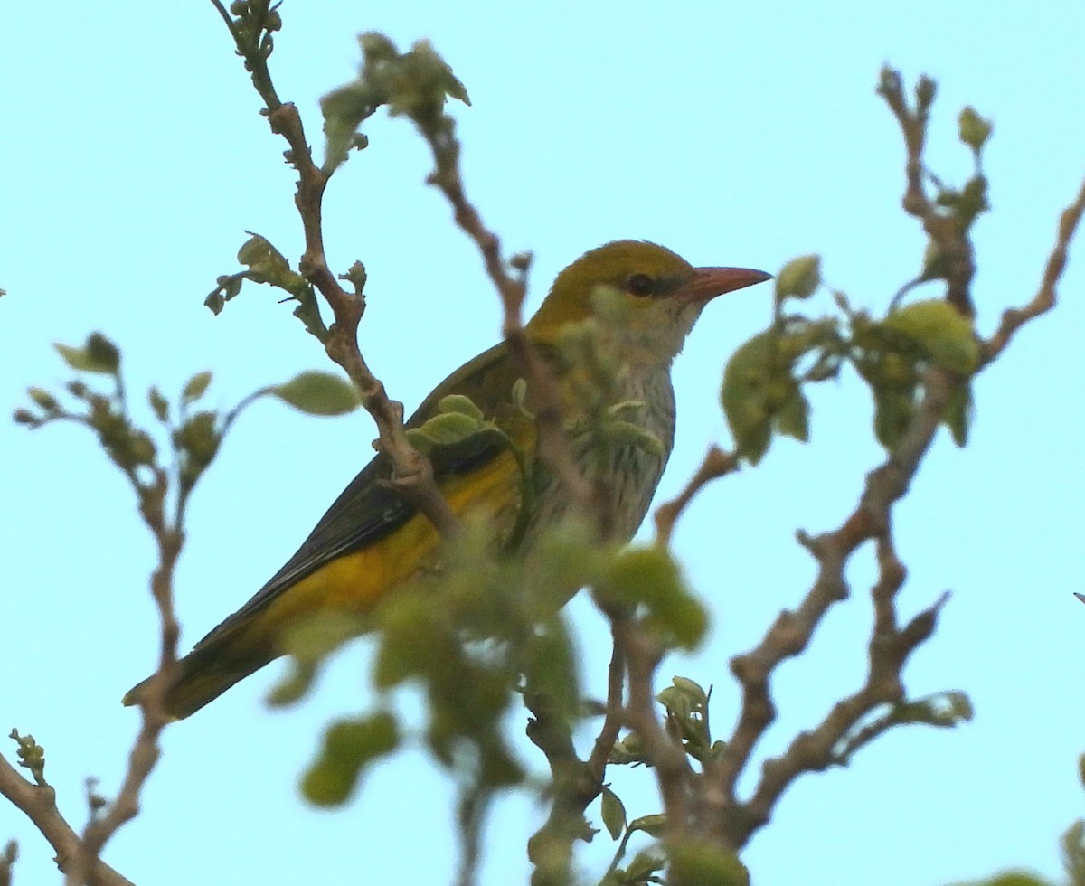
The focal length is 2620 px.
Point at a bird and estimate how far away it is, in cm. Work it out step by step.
Pixel: (484, 466)
Edges: (128, 704), (753, 270)
Span in the image = sqrt((753 - 128)**2 + (704 - 270)**2) = 761 px
Physical span ~ 23.0 cm
Depth = focal length * physical span / span in the image = 2620 * 23.0 / 761 = 79.2 cm
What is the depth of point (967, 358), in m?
0.414
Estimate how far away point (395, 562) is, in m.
0.789
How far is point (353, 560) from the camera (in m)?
0.791
